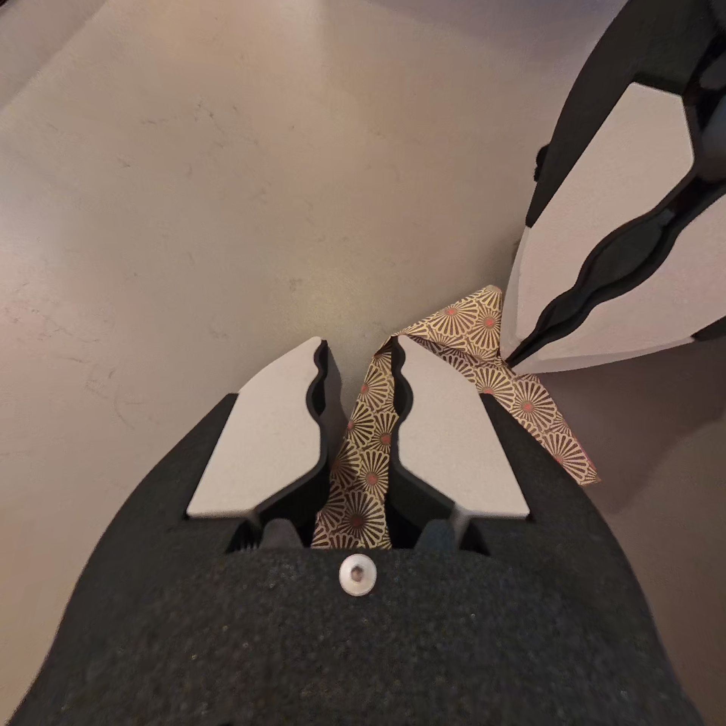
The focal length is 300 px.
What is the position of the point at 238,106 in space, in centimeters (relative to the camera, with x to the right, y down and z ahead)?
(-7.4, -15.1, 17.9)

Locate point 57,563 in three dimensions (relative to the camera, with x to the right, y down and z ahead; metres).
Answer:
(-0.132, 0.087, 0.132)

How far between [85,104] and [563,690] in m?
0.310

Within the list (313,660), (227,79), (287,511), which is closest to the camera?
(313,660)

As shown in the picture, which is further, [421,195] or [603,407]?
[421,195]

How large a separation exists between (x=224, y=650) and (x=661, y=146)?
14.4cm

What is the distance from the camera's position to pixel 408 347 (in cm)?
11.6

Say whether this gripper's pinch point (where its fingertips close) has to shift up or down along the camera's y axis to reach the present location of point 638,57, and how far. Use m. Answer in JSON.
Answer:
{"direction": "up", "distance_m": 0.070}

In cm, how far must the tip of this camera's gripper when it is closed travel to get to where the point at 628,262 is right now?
14.1

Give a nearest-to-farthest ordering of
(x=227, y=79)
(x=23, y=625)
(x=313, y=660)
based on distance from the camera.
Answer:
1. (x=313, y=660)
2. (x=23, y=625)
3. (x=227, y=79)

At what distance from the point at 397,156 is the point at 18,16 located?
270 mm

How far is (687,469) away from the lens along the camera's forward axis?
0.132 metres

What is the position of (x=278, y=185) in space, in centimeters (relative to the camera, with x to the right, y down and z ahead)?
(-4.6, -9.8, 16.8)

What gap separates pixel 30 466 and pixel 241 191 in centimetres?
16.9

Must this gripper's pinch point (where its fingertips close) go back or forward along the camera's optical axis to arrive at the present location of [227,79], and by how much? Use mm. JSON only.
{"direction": "forward", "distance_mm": 40}

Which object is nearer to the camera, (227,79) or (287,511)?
(287,511)

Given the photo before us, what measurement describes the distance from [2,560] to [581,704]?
212 mm

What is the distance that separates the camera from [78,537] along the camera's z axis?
13.4 cm

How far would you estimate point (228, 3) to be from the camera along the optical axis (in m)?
0.196

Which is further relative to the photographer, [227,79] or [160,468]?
[227,79]

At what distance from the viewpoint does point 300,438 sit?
78 mm

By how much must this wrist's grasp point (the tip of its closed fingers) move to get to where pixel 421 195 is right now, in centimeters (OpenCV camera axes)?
(3.2, -8.0, 2.1)

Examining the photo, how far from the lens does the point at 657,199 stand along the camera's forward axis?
85 millimetres

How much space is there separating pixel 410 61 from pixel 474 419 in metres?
0.219

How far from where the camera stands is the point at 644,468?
0.434 feet

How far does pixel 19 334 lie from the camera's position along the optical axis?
15.4 centimetres

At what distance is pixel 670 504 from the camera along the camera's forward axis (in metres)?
0.129
